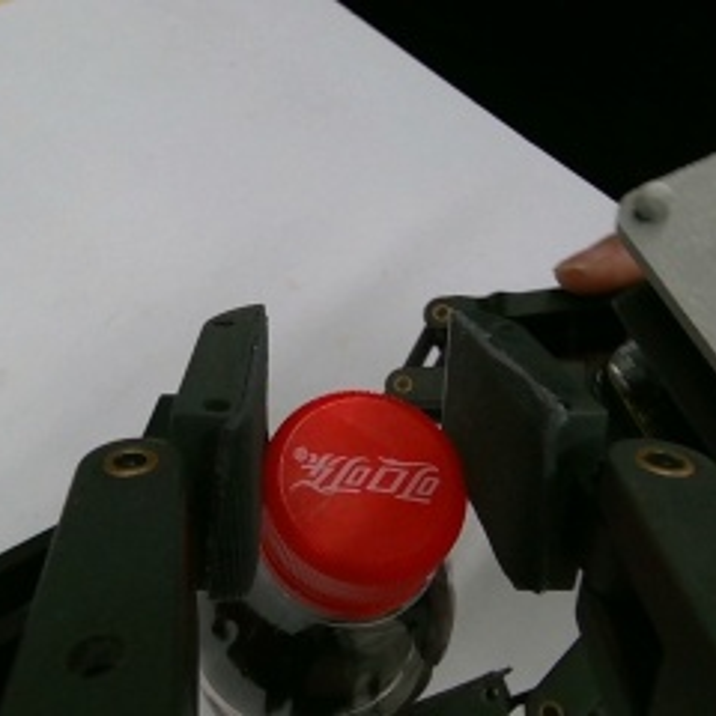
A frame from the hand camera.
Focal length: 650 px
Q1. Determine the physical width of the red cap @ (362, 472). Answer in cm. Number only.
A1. 3

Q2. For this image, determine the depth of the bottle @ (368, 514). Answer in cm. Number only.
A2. 9

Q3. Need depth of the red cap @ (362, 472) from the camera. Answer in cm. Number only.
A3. 10

